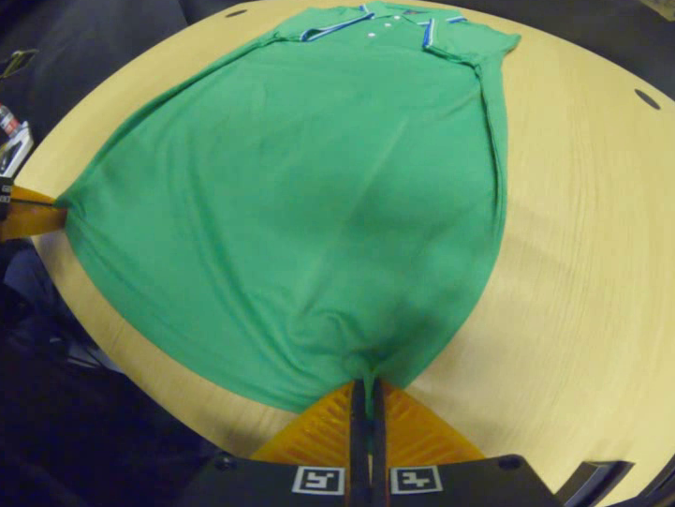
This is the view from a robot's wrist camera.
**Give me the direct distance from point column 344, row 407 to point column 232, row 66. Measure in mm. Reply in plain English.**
Estimated: 383 millimeters.

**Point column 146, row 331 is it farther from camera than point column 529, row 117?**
no

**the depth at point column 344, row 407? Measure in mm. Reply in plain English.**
Its depth is about 112 millimeters.

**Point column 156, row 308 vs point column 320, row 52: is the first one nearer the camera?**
yes

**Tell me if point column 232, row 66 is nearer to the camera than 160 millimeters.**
no

